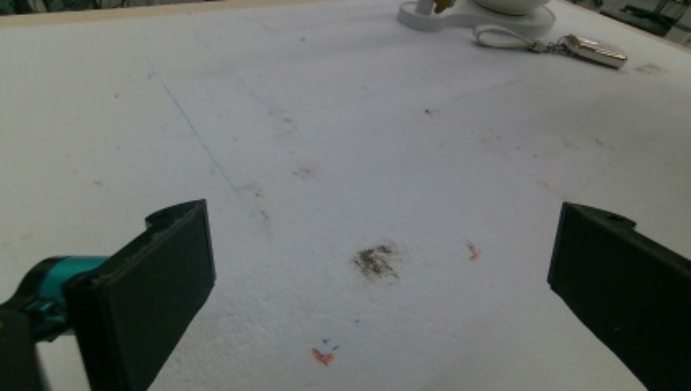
real distance the spot at (264, 171) to the spot at (346, 321) (m): 0.10
sensor-to-spot at (232, 21) distance (m): 0.36
est. distance the spot at (232, 21) to the spot at (437, 272) (m): 0.33
shallower of the spot at (346, 321) and the spot at (437, 272): spot at (346, 321)
